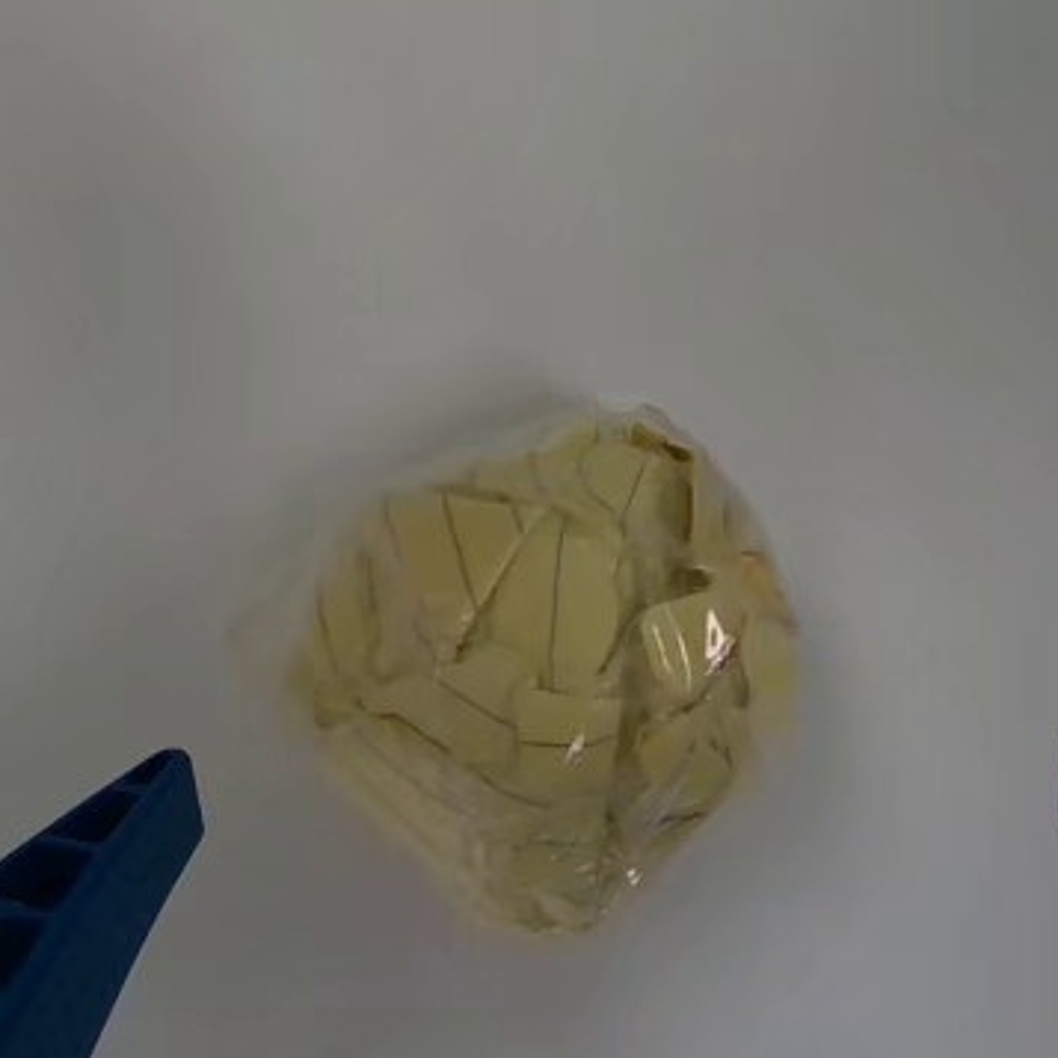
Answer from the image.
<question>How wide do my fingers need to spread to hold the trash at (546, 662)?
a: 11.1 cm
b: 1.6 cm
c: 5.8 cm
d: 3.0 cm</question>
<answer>c</answer>
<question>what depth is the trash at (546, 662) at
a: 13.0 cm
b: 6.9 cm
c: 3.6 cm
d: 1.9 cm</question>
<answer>a</answer>
